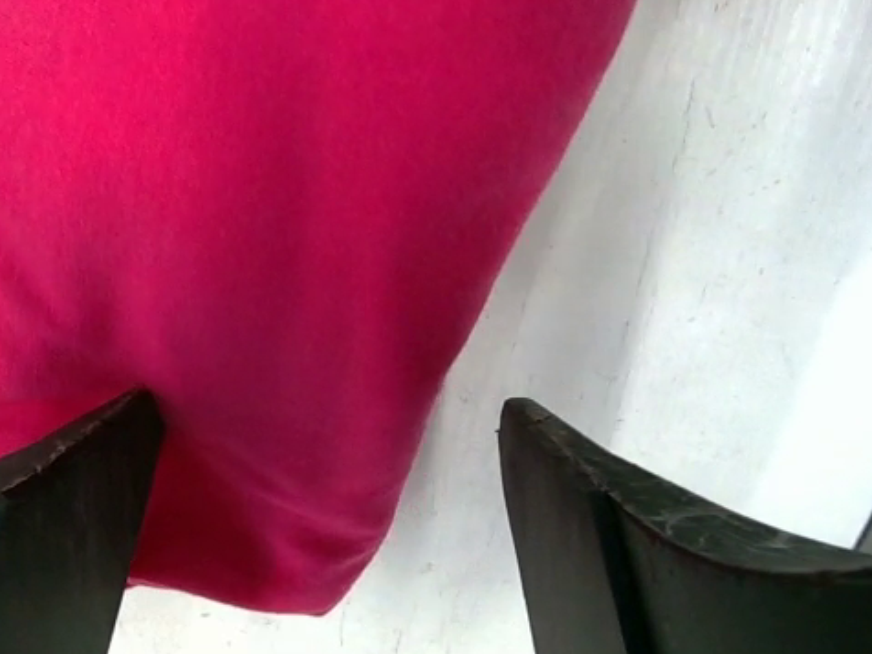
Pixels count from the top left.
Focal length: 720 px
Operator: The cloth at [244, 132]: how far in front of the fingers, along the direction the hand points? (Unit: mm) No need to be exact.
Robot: about 17 mm
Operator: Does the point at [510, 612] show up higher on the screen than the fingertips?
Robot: no
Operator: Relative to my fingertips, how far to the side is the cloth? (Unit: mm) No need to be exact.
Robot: 12 mm left
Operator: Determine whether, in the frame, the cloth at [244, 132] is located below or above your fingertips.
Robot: above
